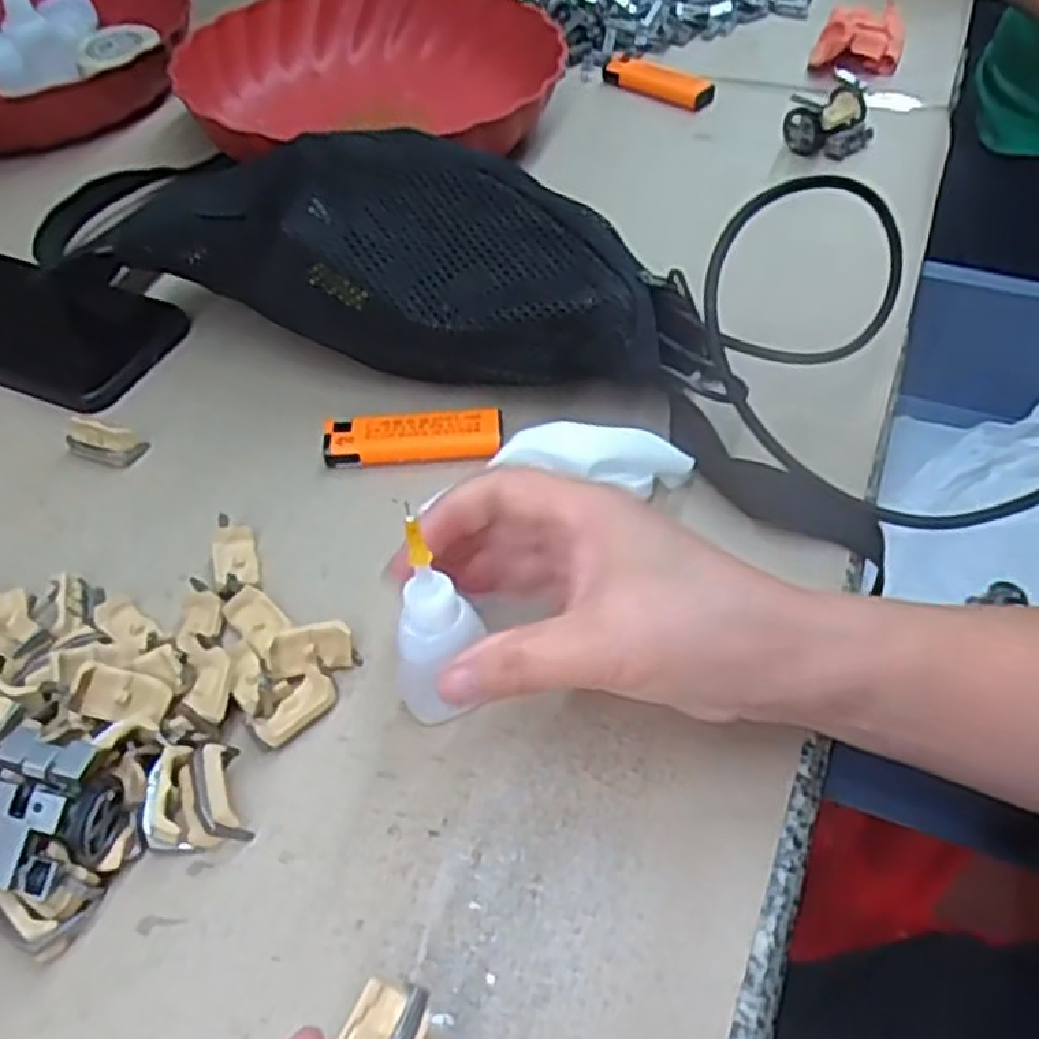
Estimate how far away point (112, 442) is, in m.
0.441
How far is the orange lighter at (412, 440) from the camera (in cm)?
43.8
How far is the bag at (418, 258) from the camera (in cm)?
46.4
